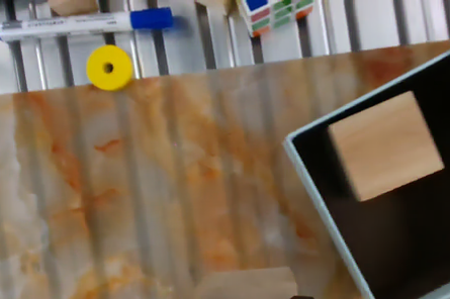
the block seen at (383, 142) width across: 6 cm
distance camera to the box seen at (426, 237): 32 cm
closer to viewer the blue marker vs the block seen at (383, 142): the block
